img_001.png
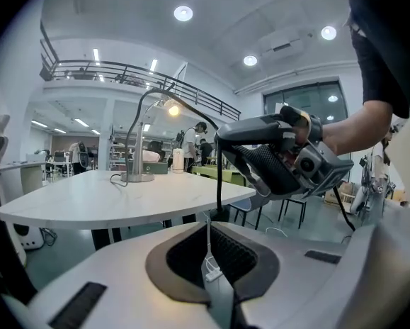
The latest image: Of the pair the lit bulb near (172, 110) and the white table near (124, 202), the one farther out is the lit bulb.
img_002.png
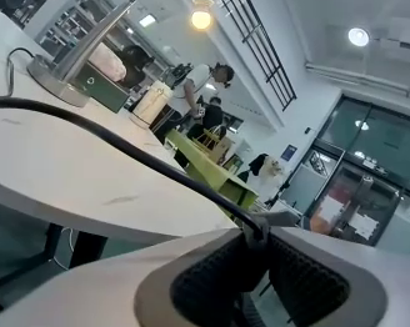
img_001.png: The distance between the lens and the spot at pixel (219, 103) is 14.7 ft.
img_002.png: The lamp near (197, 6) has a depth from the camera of 1.3 ft.
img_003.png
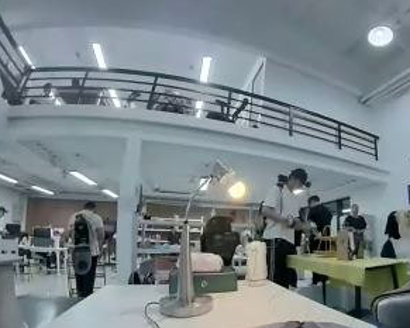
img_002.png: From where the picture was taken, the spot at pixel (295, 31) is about 13.3 ft away.
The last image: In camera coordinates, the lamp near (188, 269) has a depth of 1.9 ft.
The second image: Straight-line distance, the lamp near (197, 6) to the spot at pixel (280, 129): 17.1 ft.
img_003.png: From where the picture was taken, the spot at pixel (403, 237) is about 9.6 ft away.
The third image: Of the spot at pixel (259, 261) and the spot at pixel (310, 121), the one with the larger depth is the spot at pixel (310, 121).
